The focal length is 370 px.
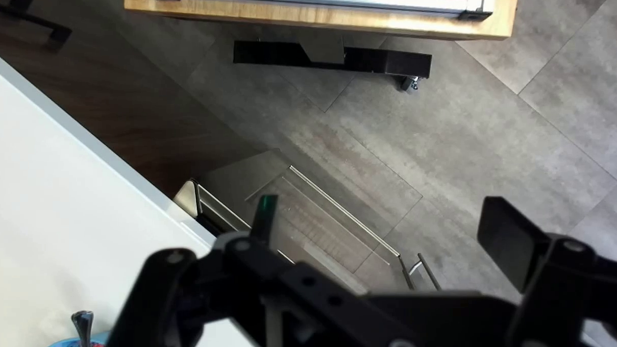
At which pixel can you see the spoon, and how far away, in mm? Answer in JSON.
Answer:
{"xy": [84, 326], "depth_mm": 477}

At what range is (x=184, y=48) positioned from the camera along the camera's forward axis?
131.7 cm

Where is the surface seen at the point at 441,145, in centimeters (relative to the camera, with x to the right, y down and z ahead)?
(44.3, -9.3, 124.6)

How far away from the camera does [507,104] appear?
3.946ft

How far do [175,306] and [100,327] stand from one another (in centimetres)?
55.9

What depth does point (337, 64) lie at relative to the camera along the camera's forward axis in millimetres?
1163

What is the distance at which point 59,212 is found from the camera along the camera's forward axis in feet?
1.717

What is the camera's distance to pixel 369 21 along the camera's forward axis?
1.685ft

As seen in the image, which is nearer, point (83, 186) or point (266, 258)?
point (266, 258)

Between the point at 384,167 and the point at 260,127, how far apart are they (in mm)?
451

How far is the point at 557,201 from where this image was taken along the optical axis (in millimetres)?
1225

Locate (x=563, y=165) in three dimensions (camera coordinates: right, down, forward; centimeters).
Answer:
(82.2, -2.5, 120.7)

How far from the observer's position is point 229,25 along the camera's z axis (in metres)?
1.287

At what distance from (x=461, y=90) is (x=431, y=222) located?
0.448 metres

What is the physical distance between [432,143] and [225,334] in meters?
0.956

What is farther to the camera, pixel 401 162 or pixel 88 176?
pixel 401 162

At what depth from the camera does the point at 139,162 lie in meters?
0.632

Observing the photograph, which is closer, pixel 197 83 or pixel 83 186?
pixel 83 186
